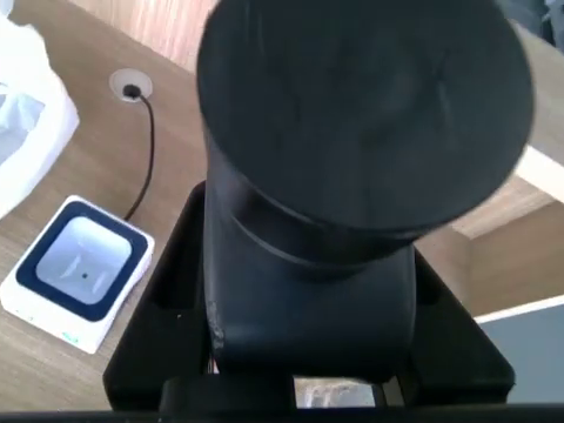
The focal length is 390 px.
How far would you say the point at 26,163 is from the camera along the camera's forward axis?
35.0 centimetres

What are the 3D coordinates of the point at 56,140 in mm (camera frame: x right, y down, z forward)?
(-232, -74, 372)

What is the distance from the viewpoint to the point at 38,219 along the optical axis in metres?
0.35

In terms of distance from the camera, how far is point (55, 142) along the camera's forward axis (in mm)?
371

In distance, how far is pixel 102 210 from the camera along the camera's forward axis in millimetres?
359

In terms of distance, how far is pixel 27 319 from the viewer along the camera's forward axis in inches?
12.27

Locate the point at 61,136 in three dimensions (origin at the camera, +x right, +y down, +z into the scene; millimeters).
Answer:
(-230, -78, 378)

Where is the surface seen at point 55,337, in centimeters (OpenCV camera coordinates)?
(-20.0, 11.2, 31.9)

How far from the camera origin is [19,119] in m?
0.38

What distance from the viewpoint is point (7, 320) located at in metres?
0.31

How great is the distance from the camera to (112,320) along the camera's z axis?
1.104 ft

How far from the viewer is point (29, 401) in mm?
293
